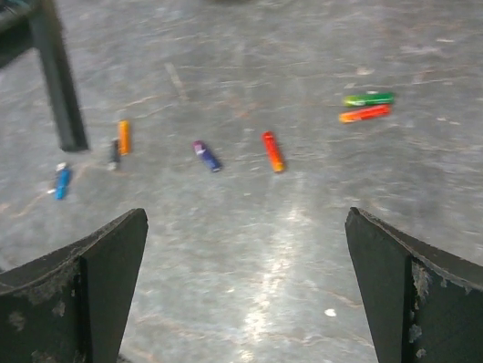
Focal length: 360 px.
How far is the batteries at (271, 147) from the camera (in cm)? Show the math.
Physical size ≈ 4.5 cm
Opposite edges: (265, 131), (281, 171)
Size in pixels = sqrt((281 - 265)^2 + (171 - 131)^2) = 43 px
Depth = focal length * physical size / size in pixels = 360 * 4.5 / 43 = 37.7 cm
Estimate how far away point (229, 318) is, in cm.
34.9
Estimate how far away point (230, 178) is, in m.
0.38
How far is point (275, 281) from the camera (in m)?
0.34
